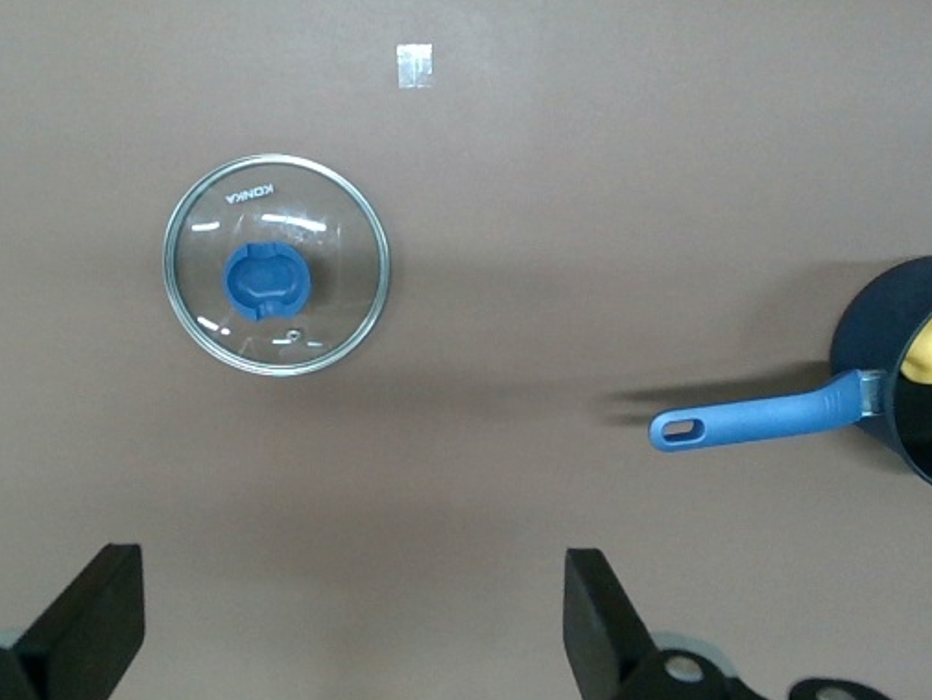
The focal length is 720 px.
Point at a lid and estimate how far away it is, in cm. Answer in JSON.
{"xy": [275, 246], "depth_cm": 49.7}
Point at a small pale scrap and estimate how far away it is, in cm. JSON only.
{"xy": [416, 60], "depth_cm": 51.5}
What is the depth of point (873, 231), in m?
0.545
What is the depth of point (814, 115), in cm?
52.4
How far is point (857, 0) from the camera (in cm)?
50.6
